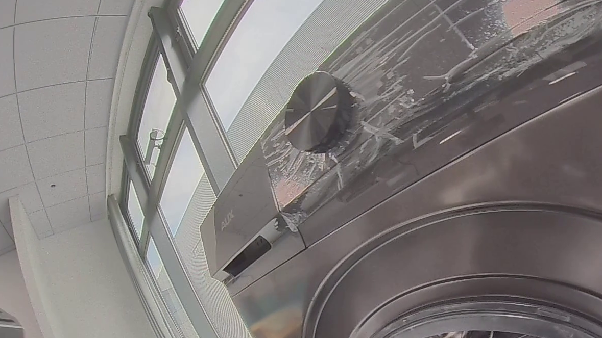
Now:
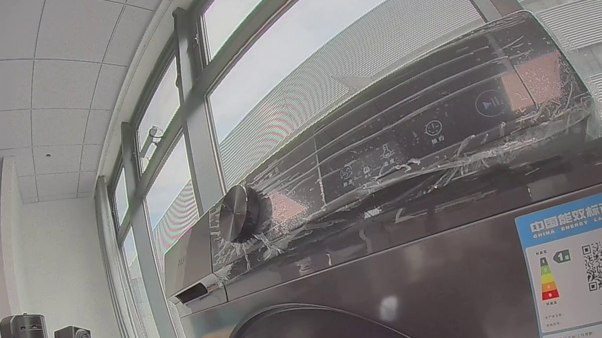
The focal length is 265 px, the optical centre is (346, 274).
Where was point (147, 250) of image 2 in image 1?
[172, 257]
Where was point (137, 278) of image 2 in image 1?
[167, 288]
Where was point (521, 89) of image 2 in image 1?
moved
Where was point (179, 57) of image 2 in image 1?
[165, 53]
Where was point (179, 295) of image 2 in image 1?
[229, 267]
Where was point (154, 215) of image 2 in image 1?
[173, 220]
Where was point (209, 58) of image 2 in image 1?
[196, 47]
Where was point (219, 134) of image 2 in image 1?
[224, 121]
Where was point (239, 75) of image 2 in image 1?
[233, 54]
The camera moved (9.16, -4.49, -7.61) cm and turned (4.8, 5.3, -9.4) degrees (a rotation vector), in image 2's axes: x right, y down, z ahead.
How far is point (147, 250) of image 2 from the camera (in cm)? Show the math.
Same point in image 1: (172, 257)
Lens distortion: too large to triangulate
Depth by eye: about 220.1 cm
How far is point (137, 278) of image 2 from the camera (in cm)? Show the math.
Same point in image 1: (167, 288)
Lens distortion: too large to triangulate
Depth by eye: about 268.6 cm
